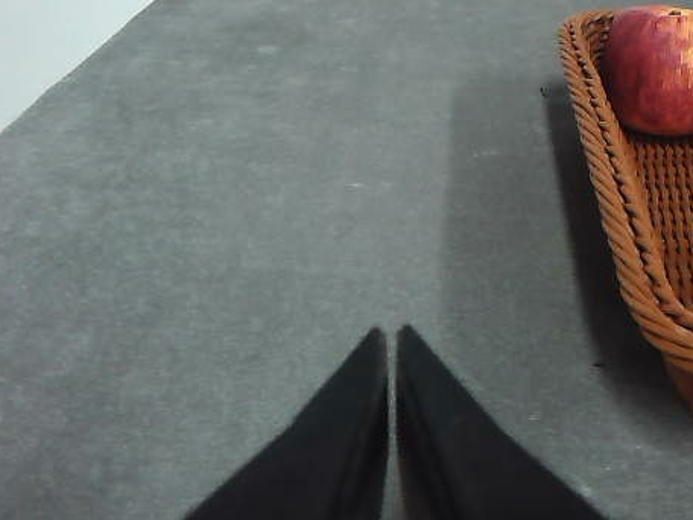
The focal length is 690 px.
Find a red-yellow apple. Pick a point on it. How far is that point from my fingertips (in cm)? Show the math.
Where the fingertips would meet: at (398, 347), depth: about 12.3 cm
Red-yellow apple: at (670, 55), depth: about 35.6 cm
Forward = object depth - fingertip depth = 35.6 - 12.3 = 23.3 cm
Right of the fingertips: about 14.2 cm
Down from the fingertips: about -9.5 cm
Total distance = sqrt(forward^2 + right^2 + down^2) = sqrt(23.3^2 + 14.2^2 + (-9.5)^2) = 28.9 cm
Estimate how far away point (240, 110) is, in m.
0.446
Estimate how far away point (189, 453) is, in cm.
23.5
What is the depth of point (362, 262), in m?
0.319
